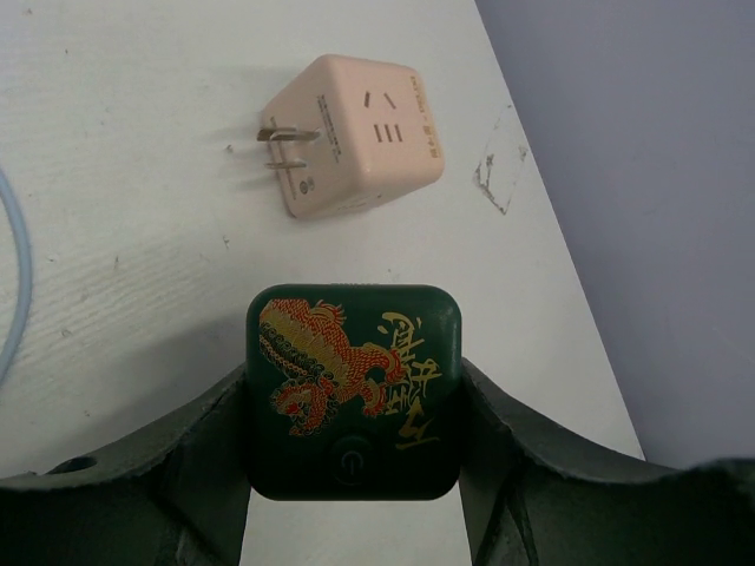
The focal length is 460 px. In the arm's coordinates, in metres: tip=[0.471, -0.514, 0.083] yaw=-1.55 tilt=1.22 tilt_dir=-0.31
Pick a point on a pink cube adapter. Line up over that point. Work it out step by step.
Pink cube adapter: at (354, 130)
Where the gripper would land: (359, 362)
Offset right in the image ≈ 0.003 m
Offset up in the image ≈ 0.090 m
Image right, in the arm's axes = (cos(yaw), sin(yaw)) = (cos(-1.55), sin(-1.55)) = (0.021, -1.000)
Image up, in the arm's axes = (-sin(yaw), cos(yaw)) = (1.000, 0.021)
Move = offset right × image right + offset up × image up = 0.003 × (0.021, -1.000) + 0.090 × (1.000, 0.021) = (0.090, -0.001) m
Target = tip + move = (0.471, -0.514) + (0.090, -0.001) = (0.561, -0.515) m
Distance to move = √(0.090² + (-0.001)²) = 0.090 m
Lined up to begin with (within 0.02 m)? 0.090 ≥ 0.02, so no
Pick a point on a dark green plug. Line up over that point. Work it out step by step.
Dark green plug: at (353, 389)
Where the gripper would land: (359, 362)
Offset right in the image ≈ -0.023 m
Offset up in the image ≈ -0.010 m
Image right, in the arm's axes = (cos(yaw), sin(yaw)) = (cos(-1.55), sin(-1.55)) = (0.021, -1.000)
Image up, in the arm's axes = (-sin(yaw), cos(yaw)) = (1.000, 0.021)
Move = offset right × image right + offset up × image up = -0.023 × (0.021, -1.000) + (-0.010) × (1.000, 0.021) = (-0.010, 0.023) m
Target = tip + move = (0.471, -0.514) + (-0.010, 0.023) = (0.461, -0.491) m
Distance to move = √((-0.010)² + 0.023²) = 0.025 m
Lined up to begin with (within 0.02 m)? 0.025 ≥ 0.02, so no
